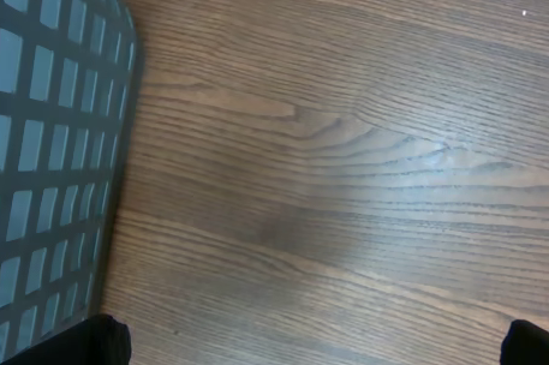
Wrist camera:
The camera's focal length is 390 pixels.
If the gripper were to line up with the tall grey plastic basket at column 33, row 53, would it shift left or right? left
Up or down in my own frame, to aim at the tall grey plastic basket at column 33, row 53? up
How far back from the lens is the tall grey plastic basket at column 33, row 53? approx. 189 mm
